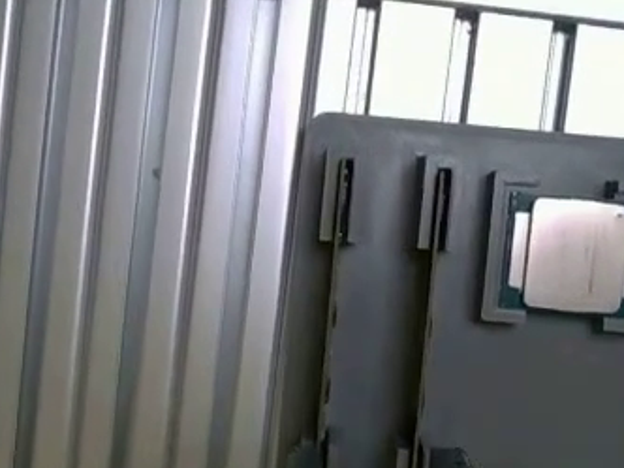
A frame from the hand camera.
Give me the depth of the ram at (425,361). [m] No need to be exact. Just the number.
0.29

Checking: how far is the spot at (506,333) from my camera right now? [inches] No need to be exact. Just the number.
11

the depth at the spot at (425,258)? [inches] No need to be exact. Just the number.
12

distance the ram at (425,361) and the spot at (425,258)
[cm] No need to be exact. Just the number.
4

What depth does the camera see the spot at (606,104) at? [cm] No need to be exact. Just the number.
30

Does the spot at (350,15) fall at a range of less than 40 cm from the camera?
yes

